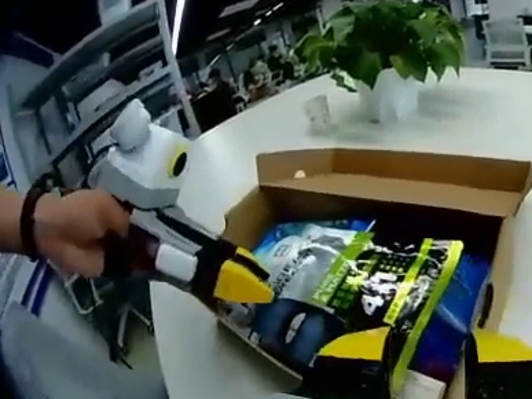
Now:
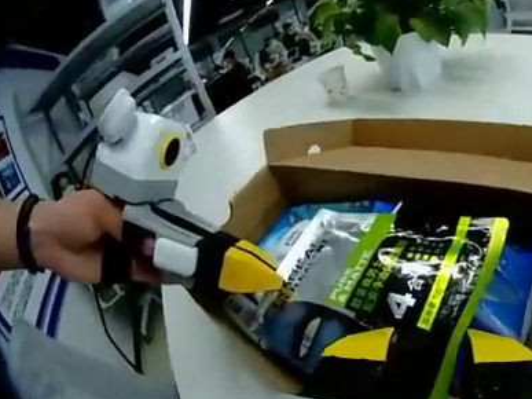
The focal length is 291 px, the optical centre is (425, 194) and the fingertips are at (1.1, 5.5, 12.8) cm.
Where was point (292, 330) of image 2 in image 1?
[279, 322]
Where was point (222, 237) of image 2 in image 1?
[221, 245]
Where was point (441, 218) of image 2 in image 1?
[407, 233]
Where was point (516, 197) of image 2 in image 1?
[467, 216]
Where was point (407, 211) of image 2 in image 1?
[379, 228]
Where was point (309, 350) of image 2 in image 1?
[294, 338]
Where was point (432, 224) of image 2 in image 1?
[401, 243]
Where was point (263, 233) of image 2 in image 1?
[254, 244]
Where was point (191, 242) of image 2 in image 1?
[191, 251]
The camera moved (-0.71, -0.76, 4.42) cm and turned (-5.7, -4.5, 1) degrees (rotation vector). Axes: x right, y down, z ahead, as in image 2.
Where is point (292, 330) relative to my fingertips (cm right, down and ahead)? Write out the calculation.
In image 1: (279, 322)
Lens distortion: noticeable, but triangulation still works here
Without the rotation = (279, 322) rotated by (5.7, 4.5, -1) degrees = (313, 287)
Disparity in y = 287 - 330 = -43 px
Pixels from centre = 287 - 194 = 93 px
Depth = (focal length × move down - pixels from centre × move ahead) / disparity = (291 × (-0.76) - 93 × 4.42) / (-43) = (-221.16 - 411.06) / (-43) = -632.22 / (-43) = 14.7 cm
Right of the camera ≈ -8.0 cm
Down from the camera ≈ 8.2 cm
From the fingertips = (right, down, depth) - fingertips = (-8.0, 8.2, 14.7) - (1.1, 5.5, 12.8) = (-9.1, 2.7, 1.9) cm
If I closed now, would that point be between the fingertips? no
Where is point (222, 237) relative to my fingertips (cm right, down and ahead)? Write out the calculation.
In image 1: (221, 245)
Lens distortion: too large to triangulate
Depth ≈ 17.5 cm
Right of the camera ≈ -15.0 cm
Down from the camera ≈ 3.2 cm
From the fingertips = (right, down, depth) - fingertips = (-15.0, 3.2, 17.5) - (1.1, 5.5, 12.8) = (-16.1, -2.3, 4.7) cm
If I closed now, would that point be between the fingertips? no
